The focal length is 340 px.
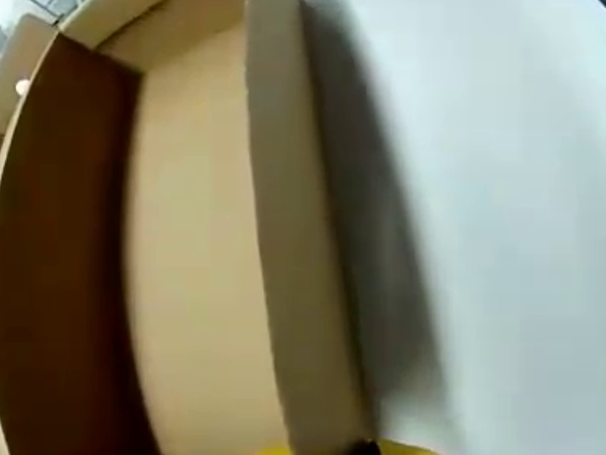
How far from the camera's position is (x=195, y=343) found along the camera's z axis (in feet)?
0.54

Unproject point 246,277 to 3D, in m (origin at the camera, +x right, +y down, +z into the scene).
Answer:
(-0.027, 0.023, 0.161)

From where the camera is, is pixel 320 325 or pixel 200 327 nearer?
pixel 320 325

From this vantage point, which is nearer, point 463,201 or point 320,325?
point 320,325

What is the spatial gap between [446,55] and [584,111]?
0.08 metres

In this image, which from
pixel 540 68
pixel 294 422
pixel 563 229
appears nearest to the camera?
pixel 294 422

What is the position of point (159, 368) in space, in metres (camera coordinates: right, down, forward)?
(-0.084, 0.076, 0.168)

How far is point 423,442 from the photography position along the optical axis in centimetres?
11.5

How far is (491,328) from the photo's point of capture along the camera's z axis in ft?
0.39

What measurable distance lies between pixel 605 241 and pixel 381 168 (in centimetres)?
11.2

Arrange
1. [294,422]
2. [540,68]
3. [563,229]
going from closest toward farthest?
[294,422]
[563,229]
[540,68]

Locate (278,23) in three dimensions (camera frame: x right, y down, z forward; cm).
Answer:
(-1.3, -9.2, 13.0)

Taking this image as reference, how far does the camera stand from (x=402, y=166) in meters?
0.15

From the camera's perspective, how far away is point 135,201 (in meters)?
0.20

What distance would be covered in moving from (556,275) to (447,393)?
0.231ft

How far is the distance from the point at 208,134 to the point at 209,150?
1.3 centimetres

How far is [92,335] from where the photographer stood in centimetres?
16.8

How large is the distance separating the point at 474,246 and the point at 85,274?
8.44 inches

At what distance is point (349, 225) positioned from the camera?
15.0 cm

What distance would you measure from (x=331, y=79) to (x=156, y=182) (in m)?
0.12

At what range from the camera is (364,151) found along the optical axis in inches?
6.20

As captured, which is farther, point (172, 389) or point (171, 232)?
point (171, 232)

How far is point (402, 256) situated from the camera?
5.48 inches
